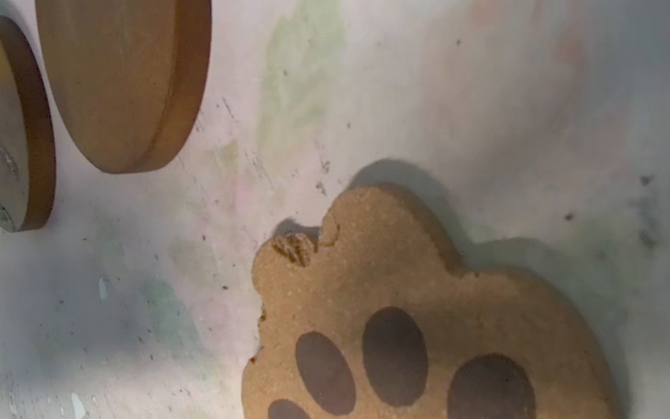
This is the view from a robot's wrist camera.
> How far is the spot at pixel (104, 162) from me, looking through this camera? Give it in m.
0.198 m
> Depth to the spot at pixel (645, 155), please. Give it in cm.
7.5 cm
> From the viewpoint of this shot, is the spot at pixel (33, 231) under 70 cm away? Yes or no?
Yes
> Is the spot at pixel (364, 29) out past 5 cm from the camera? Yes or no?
Yes
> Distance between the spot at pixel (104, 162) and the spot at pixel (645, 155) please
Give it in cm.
18.8 cm
